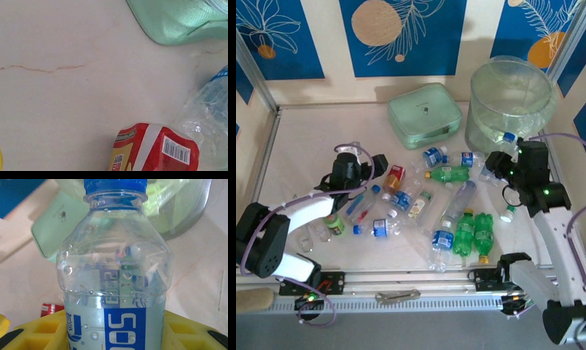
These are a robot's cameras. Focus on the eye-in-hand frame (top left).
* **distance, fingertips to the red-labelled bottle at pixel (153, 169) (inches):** 3
